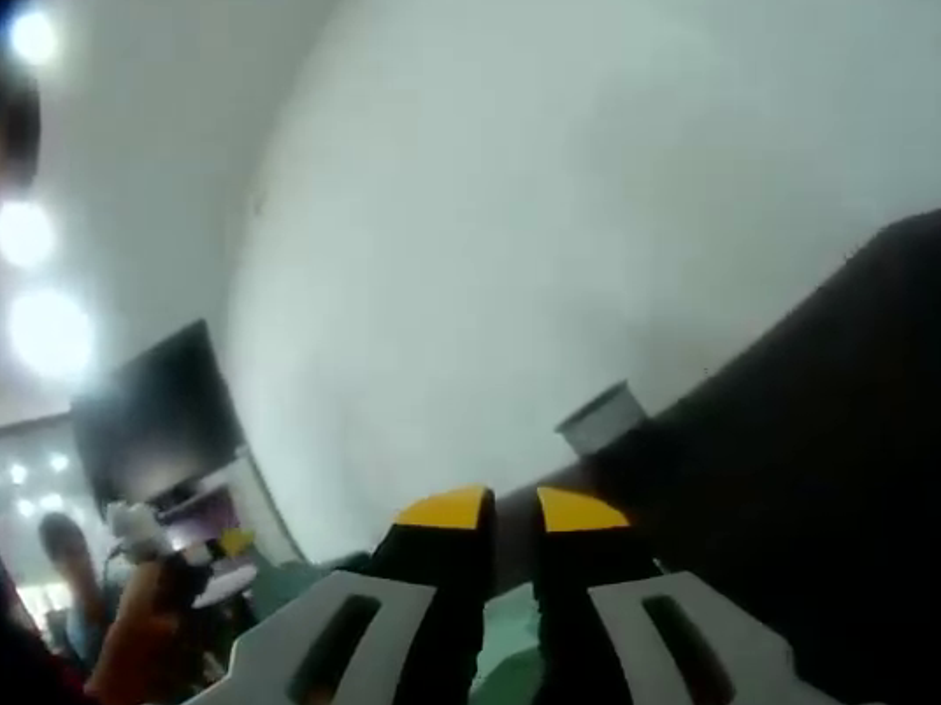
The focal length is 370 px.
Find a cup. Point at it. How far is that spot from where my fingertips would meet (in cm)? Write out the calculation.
Where the fingertips would meet: pixel (540, 469), depth ≈ 12.8 cm
Cup: pixel (601, 414), depth ≈ 32.5 cm
Ahead = object depth - fingertip depth = 32.5 - 12.8 = 19.7 cm
Right of the fingertips ≈ 7.2 cm
Down from the fingertips ≈ 3.4 cm
Straight-line distance = √(ahead² + right² + down²) = √(19.7² + 7.2² + 3.4²) = 21.2 cm
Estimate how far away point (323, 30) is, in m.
1.02
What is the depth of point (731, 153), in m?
0.45
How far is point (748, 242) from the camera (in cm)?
46.1
